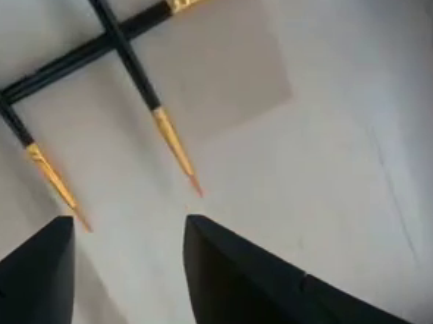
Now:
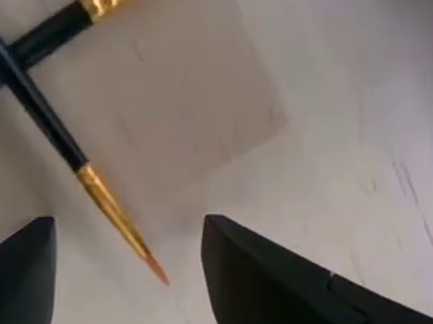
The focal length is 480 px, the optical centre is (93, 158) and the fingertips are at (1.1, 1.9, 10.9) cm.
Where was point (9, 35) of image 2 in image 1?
[120, 17]
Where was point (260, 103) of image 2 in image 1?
[274, 82]
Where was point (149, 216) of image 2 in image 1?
[195, 147]
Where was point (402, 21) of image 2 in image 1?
[379, 32]
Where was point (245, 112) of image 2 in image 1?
[265, 85]
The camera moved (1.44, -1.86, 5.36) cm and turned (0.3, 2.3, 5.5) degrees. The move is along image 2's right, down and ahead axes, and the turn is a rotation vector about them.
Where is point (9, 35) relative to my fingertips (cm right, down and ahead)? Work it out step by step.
In image 1: (120, 17)
Lens distortion: small
Corrected for the turn = (120, 17) rotated by (-0.3, -2.3, -5.5) degrees = (87, 19)
Shift in x = 87 - 9 = 78 px
Pixels from centre = 87 - 93 = -6 px
Depth = (focal length * move right - pixels from centre * move ahead) / shift = (480 * 1.44 - (-6) * 5.36) / 78 = (691.2 - (-32.16)) / 78 = 723.36 / 78 = 9.3 cm
Right of the camera = (x - centre x) * depth / focal length = (9 - 93) * 9.3 / 480 = -1.6 cm
Down from the camera = (y - centre y) * depth / focal length = (35 - 158) * 9.3 / 480 = -2.4 cm
From the fingertips = (right, down, depth) - fingertips = (-1.6, -2.4, 9.3) - (1.1, 1.9, 10.9) = (-2.7, -4.3, -1.6) cm
Between the fingers? no
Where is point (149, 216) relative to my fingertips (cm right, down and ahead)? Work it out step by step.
In image 1: (195, 147)
Lens distortion: small
Corrected for the turn = (195, 147) rotated by (-0.3, -2.3, -5.5) degrees = (174, 141)
Shift in y = 141 - 216 = -75 px
Pixels from centre = 141 - 158 = -17 px
Depth = (focal length * move down - pixels from centre * move ahead) / shift = (480 * (-1.86) - (-17) * 5.36) / (-75) = (-892.8 - (-91.12)) / (-75) = -801.68 / (-75) = 10.7 cm
Right of the camera = (x - centre x) * depth / focal length = (149 - 93) * 10.7 / 480 = 1.2 cm
Down from the camera = (y - centre y) * depth / focal length = (216 - 158) * 10.7 / 480 = 1.3 cm
From the fingertips = (right, down, depth) - fingertips = (1.2, 1.3, 10.7) - (1.1, 1.9, 10.9) = (0.1, -0.6, -0.2) cm
Between the fingers? yes
